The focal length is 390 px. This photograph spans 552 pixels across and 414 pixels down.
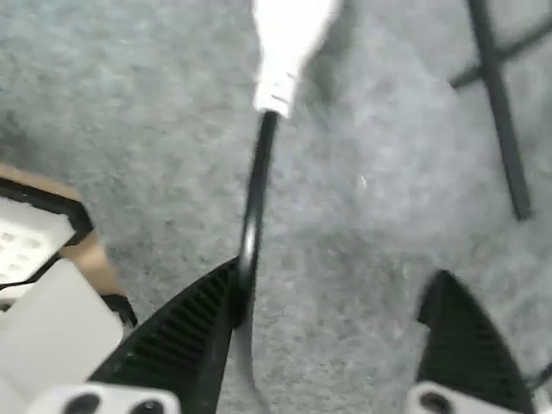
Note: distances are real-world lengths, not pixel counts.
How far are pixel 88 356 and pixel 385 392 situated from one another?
0.144 m

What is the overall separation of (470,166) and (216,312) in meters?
0.104

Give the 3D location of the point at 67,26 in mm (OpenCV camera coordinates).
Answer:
(-73, -61, 131)

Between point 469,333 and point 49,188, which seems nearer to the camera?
point 469,333

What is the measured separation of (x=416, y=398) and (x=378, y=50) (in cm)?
10.2

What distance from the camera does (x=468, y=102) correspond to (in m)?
0.132

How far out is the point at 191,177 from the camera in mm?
153

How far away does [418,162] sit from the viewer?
0.143 meters

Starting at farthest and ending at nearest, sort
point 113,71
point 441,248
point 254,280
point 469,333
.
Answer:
point 441,248 → point 113,71 → point 254,280 → point 469,333

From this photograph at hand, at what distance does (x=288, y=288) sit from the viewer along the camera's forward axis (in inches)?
6.92

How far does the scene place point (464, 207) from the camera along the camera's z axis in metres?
0.150

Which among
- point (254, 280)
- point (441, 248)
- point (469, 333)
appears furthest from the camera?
point (441, 248)

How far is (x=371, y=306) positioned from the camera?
0.177 meters

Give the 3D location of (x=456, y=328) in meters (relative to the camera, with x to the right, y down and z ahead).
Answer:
(0.043, 0.030, 0.096)

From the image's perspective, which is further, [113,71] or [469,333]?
[113,71]

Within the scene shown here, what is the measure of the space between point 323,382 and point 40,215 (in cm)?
15.5

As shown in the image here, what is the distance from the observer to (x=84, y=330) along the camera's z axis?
16.8 centimetres

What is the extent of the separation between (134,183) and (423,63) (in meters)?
0.116

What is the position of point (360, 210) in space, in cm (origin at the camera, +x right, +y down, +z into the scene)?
(3.0, 0.1, 15.4)

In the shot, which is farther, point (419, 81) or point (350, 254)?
point (350, 254)

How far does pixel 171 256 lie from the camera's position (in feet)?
0.565

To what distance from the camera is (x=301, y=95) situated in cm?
13.5

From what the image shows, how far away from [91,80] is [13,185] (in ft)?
0.198
